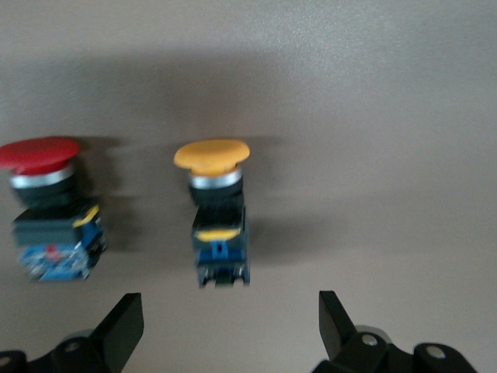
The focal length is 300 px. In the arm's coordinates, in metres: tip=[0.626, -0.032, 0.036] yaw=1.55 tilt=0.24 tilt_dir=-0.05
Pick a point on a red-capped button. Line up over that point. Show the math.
Red-capped button: pixel (43, 155)
Going straight down, the gripper lands at: (231, 282)
Error right in the image ~ -0.093 m
Error up in the image ~ 0.077 m
Image right, in the arm's axes = (cos(yaw), sin(yaw)) = (cos(1.55), sin(1.55)) = (0.021, 1.000)
Image up, in the arm's axes = (-sin(yaw), cos(yaw)) = (-1.000, 0.021)
Move = error right * image right + error up * image up = -0.093 * (0.021, 1.000) + 0.077 * (-1.000, 0.021) = (-0.079, -0.091) m
New position = tip + move = (0.626, -0.032) + (-0.079, -0.091) = (0.547, -0.123) m
Distance to move = sqrt((-0.079)**2 + (-0.091)**2) = 0.121 m
Lined up to begin with (within 0.02 m)? 0.121 >= 0.02, so no
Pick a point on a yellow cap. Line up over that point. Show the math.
Yellow cap: pixel (214, 157)
Going straight down, the gripper lands at: (231, 282)
Error right in the image ~ -0.007 m
Error up in the image ~ 0.075 m
Image right, in the arm's axes = (cos(yaw), sin(yaw)) = (cos(1.55), sin(1.55)) = (0.021, 1.000)
Image up, in the arm's axes = (-sin(yaw), cos(yaw)) = (-1.000, 0.021)
Move = error right * image right + error up * image up = -0.007 * (0.021, 1.000) + 0.075 * (-1.000, 0.021) = (-0.075, -0.005) m
New position = tip + move = (0.626, -0.032) + (-0.075, -0.005) = (0.551, -0.037) m
Distance to move = sqrt((-0.075)**2 + (-0.005)**2) = 0.075 m
Lined up to begin with (within 0.02 m)? 0.075 >= 0.02, so no
